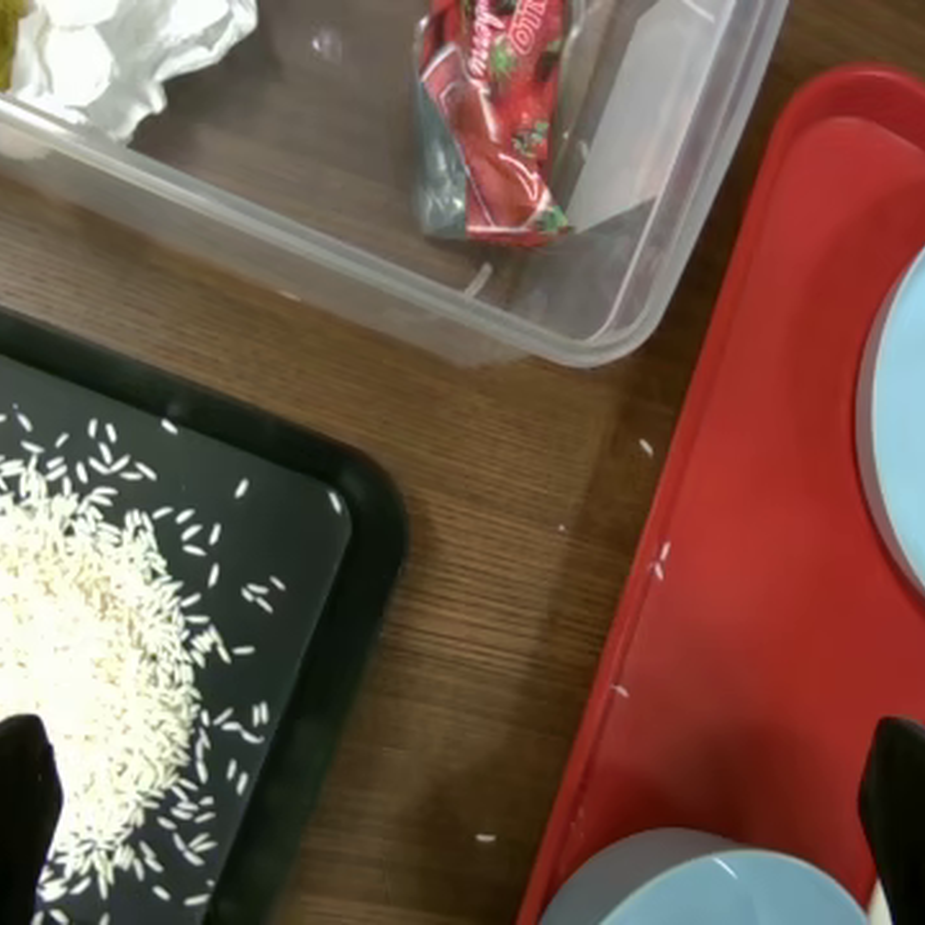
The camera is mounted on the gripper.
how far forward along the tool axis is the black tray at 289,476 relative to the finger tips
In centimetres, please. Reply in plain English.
Around 15.9 centimetres to go.

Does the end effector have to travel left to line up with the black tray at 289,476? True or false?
true

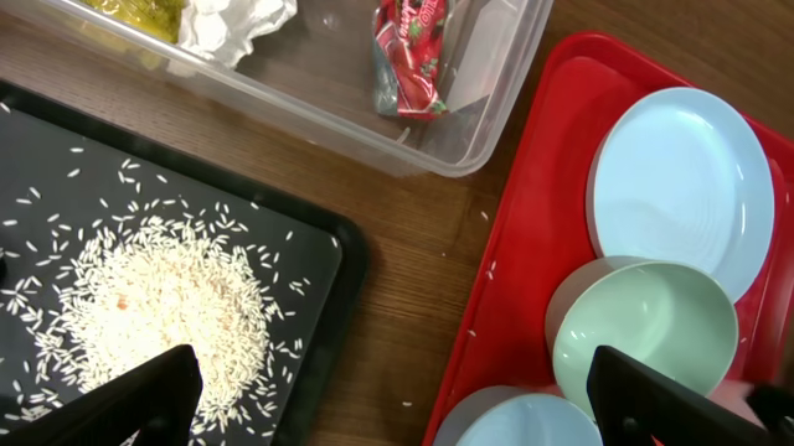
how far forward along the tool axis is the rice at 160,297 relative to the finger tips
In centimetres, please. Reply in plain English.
Around 11.9 centimetres to go.

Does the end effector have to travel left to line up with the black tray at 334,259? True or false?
true

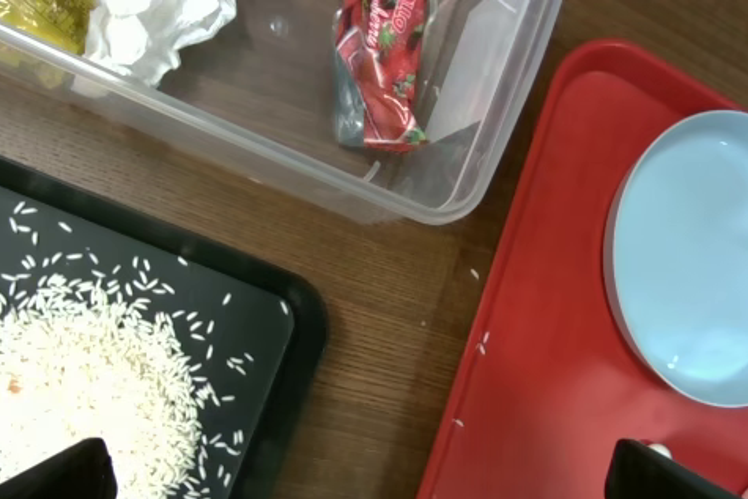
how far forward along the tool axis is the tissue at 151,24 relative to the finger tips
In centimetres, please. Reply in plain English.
Around 17.0 centimetres to go.

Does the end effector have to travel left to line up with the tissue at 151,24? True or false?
true

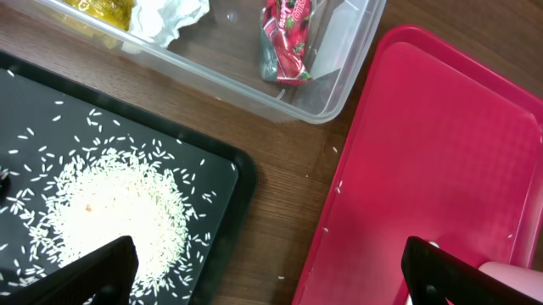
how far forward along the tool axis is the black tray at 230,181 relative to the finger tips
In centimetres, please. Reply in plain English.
Around 15.2 centimetres to go.

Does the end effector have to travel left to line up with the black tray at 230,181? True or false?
true

